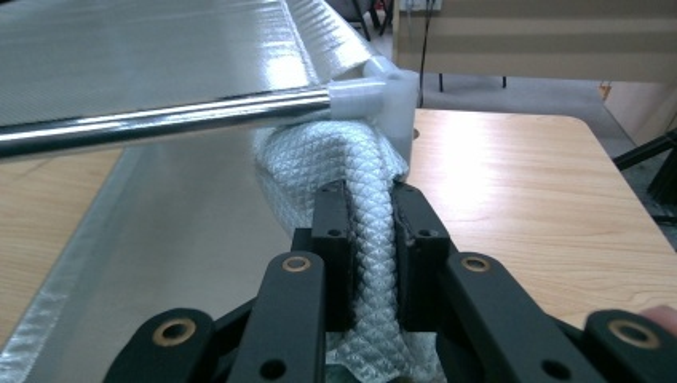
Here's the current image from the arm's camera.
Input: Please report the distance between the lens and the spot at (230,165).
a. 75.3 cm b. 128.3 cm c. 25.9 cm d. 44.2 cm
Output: d
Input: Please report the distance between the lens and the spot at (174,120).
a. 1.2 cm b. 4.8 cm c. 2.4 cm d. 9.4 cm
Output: d
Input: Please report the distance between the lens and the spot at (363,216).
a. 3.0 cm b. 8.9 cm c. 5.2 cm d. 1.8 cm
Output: b
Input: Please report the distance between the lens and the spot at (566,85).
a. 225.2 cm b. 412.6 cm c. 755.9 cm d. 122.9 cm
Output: a
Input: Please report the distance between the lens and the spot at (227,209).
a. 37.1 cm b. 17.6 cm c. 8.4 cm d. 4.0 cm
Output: a
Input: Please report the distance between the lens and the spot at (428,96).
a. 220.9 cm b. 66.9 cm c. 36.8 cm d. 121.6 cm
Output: a
